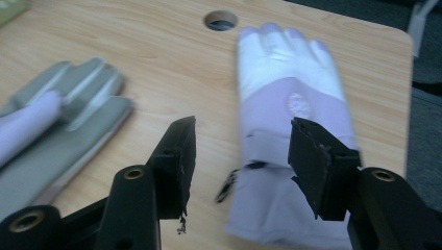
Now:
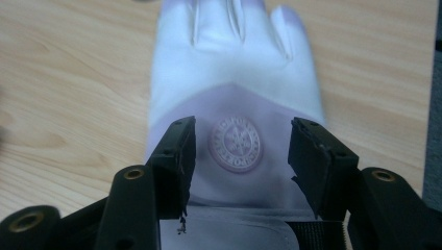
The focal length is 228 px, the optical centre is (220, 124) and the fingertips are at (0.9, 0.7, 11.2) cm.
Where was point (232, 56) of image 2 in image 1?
[293, 63]
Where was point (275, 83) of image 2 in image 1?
[317, 80]
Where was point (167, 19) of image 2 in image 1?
[246, 41]
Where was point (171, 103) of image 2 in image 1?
[258, 86]
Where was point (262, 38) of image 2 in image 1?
[308, 55]
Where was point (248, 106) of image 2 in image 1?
[304, 90]
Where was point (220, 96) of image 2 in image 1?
[287, 84]
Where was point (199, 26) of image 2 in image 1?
[270, 46]
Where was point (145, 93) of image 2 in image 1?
[227, 86]
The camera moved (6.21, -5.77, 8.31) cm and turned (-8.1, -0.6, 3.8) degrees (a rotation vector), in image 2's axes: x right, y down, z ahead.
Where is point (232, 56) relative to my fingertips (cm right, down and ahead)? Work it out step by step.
Same point in image 1: (293, 63)
Lens distortion: small
With the camera's turn undone = (293, 63) rotated by (8.1, 0.6, -3.8) degrees = (294, 21)
Parallax in x = 294 - 232 = 62 px
Pixels from centre = 294 - 220 = 74 px
Depth = (focal length * move right - pixels from centre * move ahead) / parallax = (228 * 6.21 - 74 * 8.31) / 62 = (1415.88 - 614.94) / 62 = 800.94 / 62 = 12.9 cm
Right of the camera = (x - centre x) * depth / focal length = (232 - 220) * 12.9 / 228 = 0.7 cm
Down from the camera = (y - centre y) * depth / focal length = (56 - 124) * 12.9 / 228 = -3.8 cm
Offset = (right, down, depth) - fingertips = (0.7, -3.8, 12.9) - (0.9, 0.7, 11.2) = (-0.2, -4.5, 1.7) cm
Between the fingers? no
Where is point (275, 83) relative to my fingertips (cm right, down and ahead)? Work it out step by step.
Same point in image 1: (317, 80)
Lens distortion: small
With the camera's turn undone = (317, 80) rotated by (8.1, 0.6, -3.8) degrees = (319, 38)
Parallax in y = 38 - 83 = -45 px
Pixels from centre = 38 - 124 = -86 px
Depth = (focal length * move down - pixels from centre * move ahead) / parallax = (228 * (-5.77) - (-86) * 8.31) / (-45) = (-1315.56 - (-714.66)) / (-45) = -600.9 / (-45) = 13.4 cm
Right of the camera = (x - centre x) * depth / focal length = (275 - 220) * 13.4 / 228 = 3.2 cm
Down from the camera = (y - centre y) * depth / focal length = (83 - 124) * 13.4 / 228 = -2.4 cm
Offset = (right, down, depth) - fingertips = (3.2, -2.4, 13.4) - (0.9, 0.7, 11.2) = (2.3, -3.1, 2.2) cm
Between the fingers? no
